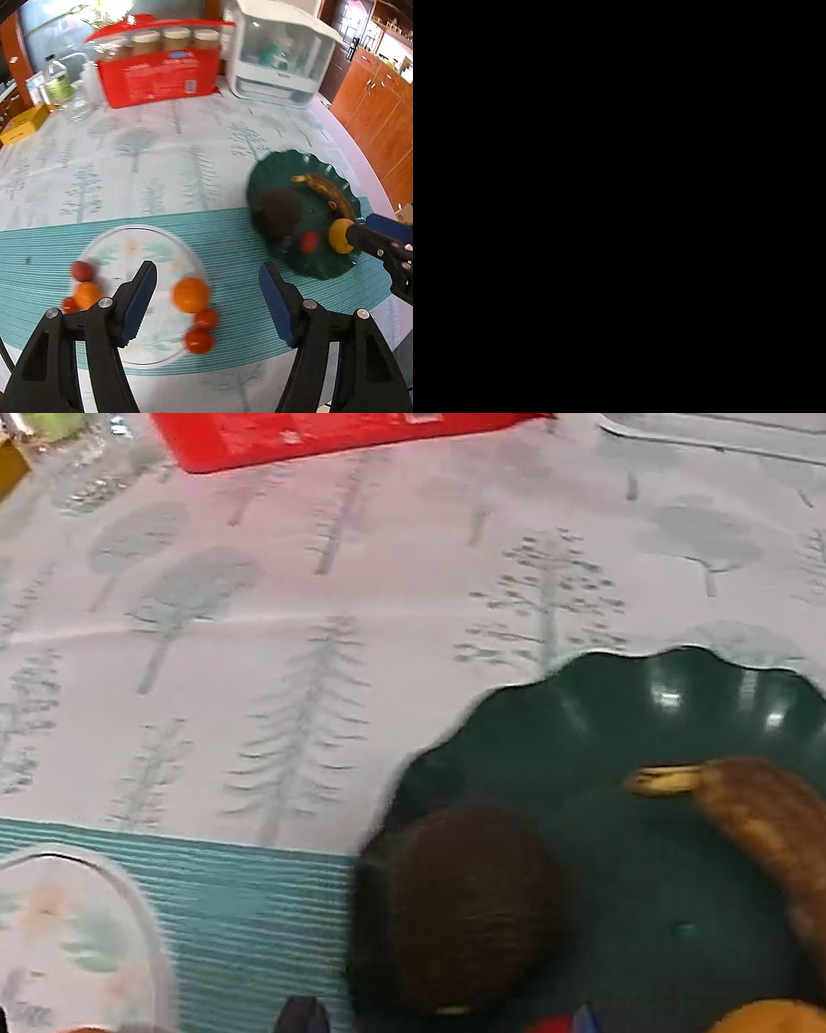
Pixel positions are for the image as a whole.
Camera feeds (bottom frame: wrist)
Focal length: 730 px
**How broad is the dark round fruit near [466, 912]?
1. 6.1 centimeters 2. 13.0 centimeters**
1

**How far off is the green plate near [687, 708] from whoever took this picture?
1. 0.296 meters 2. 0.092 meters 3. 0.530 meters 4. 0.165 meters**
1

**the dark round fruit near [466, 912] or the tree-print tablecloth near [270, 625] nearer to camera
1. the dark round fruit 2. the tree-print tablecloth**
1

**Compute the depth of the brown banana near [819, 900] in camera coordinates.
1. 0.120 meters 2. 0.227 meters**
2

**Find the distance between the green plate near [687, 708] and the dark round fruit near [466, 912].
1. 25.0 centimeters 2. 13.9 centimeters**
2

